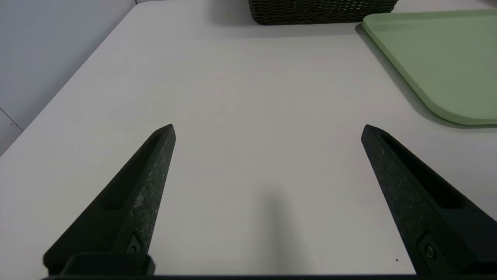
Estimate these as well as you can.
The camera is 0.177 m above the table.
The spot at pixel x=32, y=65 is 0.036 m above the table.
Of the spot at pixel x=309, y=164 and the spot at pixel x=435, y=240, the spot at pixel x=309, y=164 is lower.
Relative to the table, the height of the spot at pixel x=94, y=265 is 0.118 m.
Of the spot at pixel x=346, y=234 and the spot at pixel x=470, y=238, the spot at pixel x=470, y=238 is higher.
